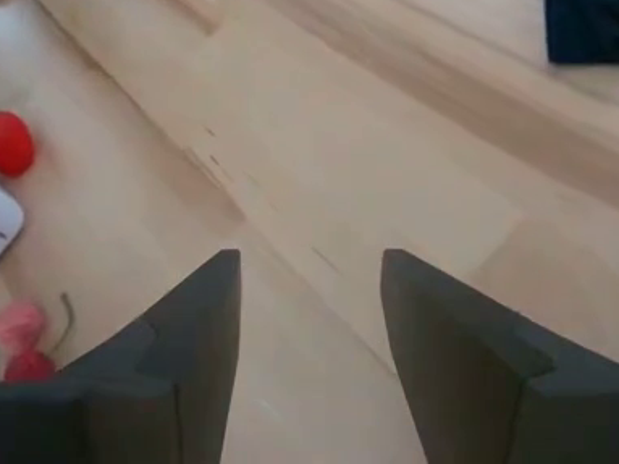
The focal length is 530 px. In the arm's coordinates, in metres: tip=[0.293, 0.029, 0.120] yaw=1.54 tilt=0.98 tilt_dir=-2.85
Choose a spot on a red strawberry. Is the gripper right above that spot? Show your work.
Red strawberry: pixel (2, 139)
Going straight down, the gripper lands at: (432, 377)
Error right in the image: about -0.265 m
Error up in the image: about 0.171 m
Image right, in the arm's axes = (cos(yaw), sin(yaw)) = (cos(1.54), sin(1.54)) = (0.031, 1.000)
Image up, in the arm's axes = (-sin(yaw), cos(yaw)) = (-1.000, 0.031)
Move = error right * image right + error up * image up = -0.265 * (0.031, 1.000) + 0.171 * (-1.000, 0.031) = (-0.179, -0.260) m
Goal = tip + move = (0.293, 0.029) + (-0.179, -0.260) = (0.114, -0.231) m
Length of the move = sqrt((-0.179)^2 + (-0.260)^2) = 0.316 m
Lined up (within 0.02 m)? 0.316 >= 0.02, so no
